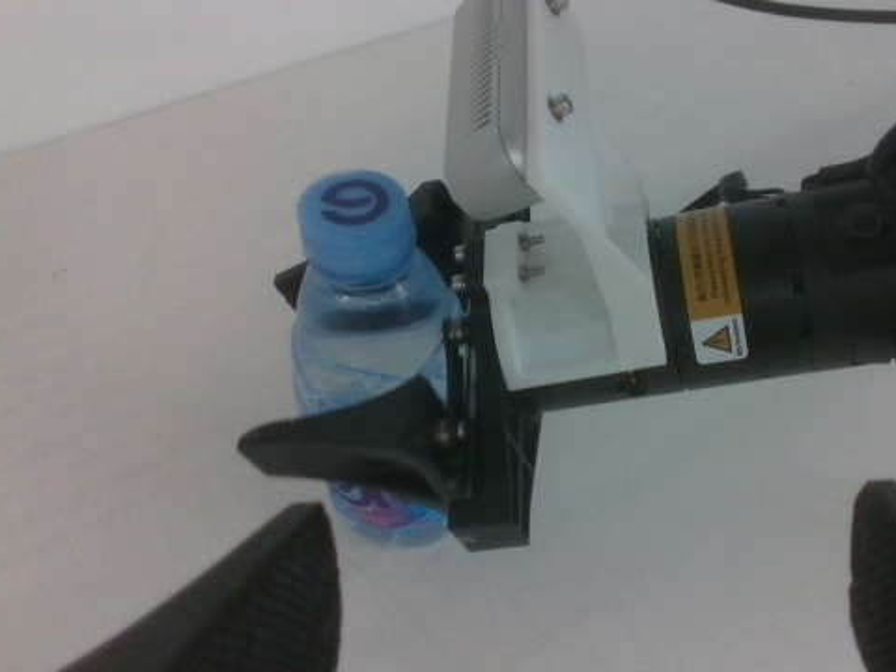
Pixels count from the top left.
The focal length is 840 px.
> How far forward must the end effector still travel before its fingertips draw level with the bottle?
13.6 centimetres
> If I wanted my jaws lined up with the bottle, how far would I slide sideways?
left by 6.2 centimetres
